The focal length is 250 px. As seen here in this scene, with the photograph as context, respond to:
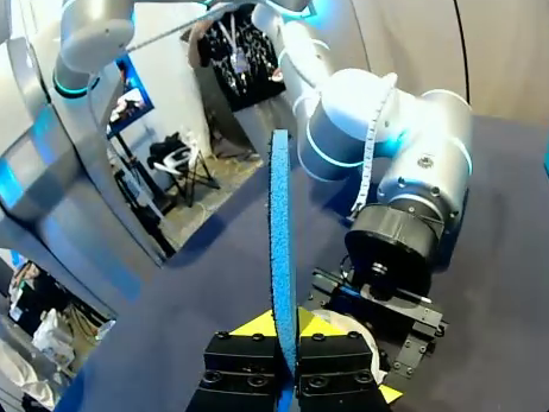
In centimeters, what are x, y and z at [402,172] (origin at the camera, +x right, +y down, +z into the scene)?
(12.1, -3.3, 21.5)

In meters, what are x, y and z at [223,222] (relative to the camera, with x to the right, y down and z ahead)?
(-0.097, 0.031, 0.472)

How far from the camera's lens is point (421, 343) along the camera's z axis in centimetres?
15.3

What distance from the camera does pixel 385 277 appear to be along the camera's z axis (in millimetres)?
169

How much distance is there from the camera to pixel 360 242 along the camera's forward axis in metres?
0.163

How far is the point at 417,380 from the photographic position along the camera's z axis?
0.531ft

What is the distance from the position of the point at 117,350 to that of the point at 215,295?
0.211m

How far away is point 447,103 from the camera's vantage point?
0.237 m

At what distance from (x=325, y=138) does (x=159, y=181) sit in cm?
260.6

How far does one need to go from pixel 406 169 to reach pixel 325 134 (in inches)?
4.50

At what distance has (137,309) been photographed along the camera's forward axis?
36.2 centimetres

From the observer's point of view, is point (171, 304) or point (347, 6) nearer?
point (171, 304)

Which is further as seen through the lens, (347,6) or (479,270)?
(347,6)

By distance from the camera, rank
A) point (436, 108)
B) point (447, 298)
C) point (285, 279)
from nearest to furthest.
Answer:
point (285, 279) → point (447, 298) → point (436, 108)

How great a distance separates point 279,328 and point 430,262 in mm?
117

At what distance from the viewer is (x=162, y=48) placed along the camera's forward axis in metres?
2.316

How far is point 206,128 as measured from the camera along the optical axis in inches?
117.99
